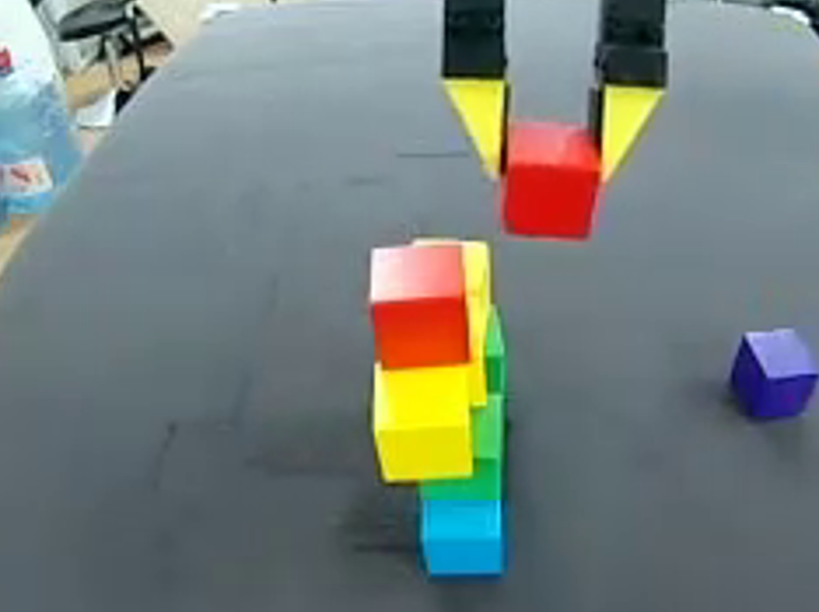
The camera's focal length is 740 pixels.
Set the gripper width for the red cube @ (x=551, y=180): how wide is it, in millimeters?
32mm
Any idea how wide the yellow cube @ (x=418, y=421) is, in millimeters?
30mm
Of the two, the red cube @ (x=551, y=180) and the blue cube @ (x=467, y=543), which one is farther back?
the blue cube
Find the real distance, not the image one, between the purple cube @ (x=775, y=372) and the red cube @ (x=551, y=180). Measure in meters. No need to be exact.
0.15m
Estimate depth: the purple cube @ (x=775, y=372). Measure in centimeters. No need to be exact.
32cm
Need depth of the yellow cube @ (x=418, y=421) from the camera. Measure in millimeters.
231mm
